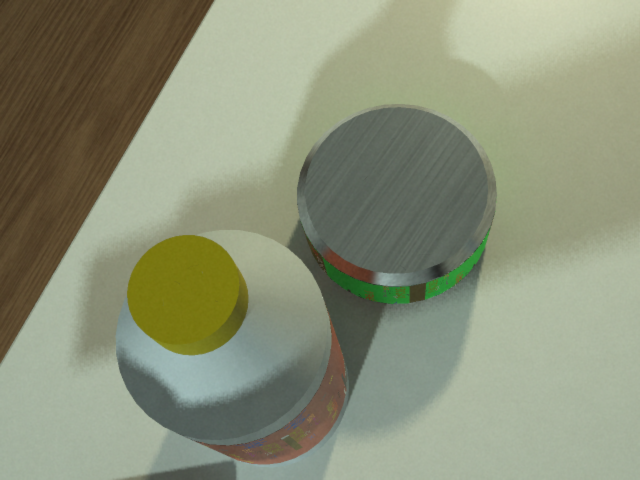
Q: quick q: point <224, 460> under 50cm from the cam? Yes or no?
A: Yes.
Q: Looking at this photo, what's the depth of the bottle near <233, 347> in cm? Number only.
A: 21.8
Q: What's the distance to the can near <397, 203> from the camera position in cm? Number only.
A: 32.8
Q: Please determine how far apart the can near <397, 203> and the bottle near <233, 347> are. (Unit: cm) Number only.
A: 13.2
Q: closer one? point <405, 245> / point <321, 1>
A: point <405, 245>
